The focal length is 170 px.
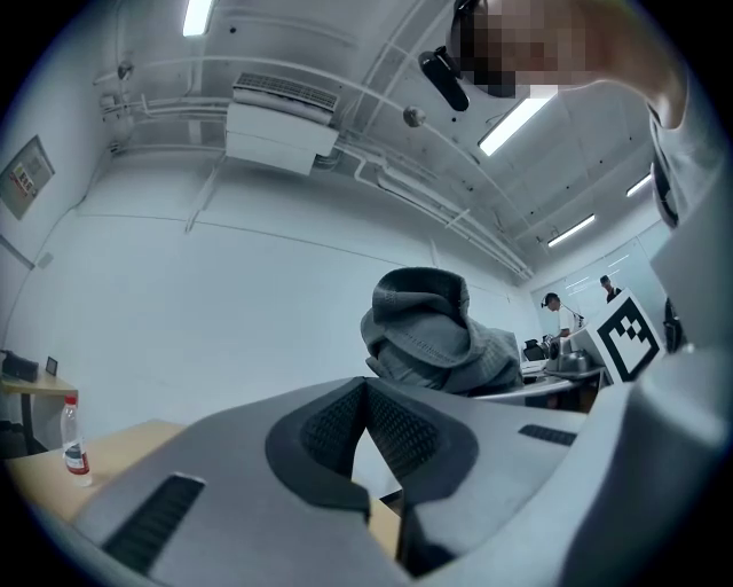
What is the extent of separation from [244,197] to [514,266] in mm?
5018

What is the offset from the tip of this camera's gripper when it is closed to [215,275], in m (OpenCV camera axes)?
(-1.077, -0.173, 0.890)

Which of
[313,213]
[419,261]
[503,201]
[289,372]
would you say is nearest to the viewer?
[289,372]

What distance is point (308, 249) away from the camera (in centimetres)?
144.4

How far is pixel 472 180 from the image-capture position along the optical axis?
101.28 inches

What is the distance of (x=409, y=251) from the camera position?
7.013ft

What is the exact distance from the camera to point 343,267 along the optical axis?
1.543 m

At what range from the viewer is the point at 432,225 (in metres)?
2.752

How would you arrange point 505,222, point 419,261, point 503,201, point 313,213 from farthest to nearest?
point 505,222
point 503,201
point 419,261
point 313,213

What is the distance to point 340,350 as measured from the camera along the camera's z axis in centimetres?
125.3

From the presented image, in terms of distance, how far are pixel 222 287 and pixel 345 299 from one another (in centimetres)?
93.5

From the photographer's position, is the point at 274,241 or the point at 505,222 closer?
the point at 274,241

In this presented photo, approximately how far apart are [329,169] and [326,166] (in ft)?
0.122

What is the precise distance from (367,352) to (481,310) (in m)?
2.207

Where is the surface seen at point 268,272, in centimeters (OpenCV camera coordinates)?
(-74.1, -15.4, 120.5)

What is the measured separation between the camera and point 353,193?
6.901ft

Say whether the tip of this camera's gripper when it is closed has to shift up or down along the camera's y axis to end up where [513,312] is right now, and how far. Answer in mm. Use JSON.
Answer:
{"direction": "down", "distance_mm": 411}

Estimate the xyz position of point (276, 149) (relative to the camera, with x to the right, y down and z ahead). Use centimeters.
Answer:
(-84.0, -133.8, 123.6)

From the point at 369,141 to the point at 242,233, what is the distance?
1652 mm

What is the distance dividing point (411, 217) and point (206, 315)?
2.740 metres

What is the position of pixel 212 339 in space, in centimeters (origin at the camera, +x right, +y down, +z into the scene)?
(-97.4, 30.1, 86.2)

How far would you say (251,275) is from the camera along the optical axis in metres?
1.132

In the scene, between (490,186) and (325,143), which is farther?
(490,186)

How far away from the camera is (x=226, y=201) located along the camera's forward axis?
124.5cm

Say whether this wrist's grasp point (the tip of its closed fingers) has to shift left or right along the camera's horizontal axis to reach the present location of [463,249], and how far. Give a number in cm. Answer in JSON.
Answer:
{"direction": "right", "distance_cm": 183.8}

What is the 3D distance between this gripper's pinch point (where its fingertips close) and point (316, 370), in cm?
117.4

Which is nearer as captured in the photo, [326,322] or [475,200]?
[326,322]
